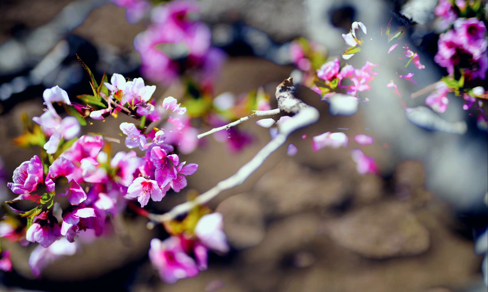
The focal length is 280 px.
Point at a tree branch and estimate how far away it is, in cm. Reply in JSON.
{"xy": [261, 156], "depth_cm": 24.5}
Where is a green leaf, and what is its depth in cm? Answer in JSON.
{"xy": [22, 204], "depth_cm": 26.0}
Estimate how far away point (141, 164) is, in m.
0.18
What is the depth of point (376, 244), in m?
0.26
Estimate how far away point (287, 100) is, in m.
0.21
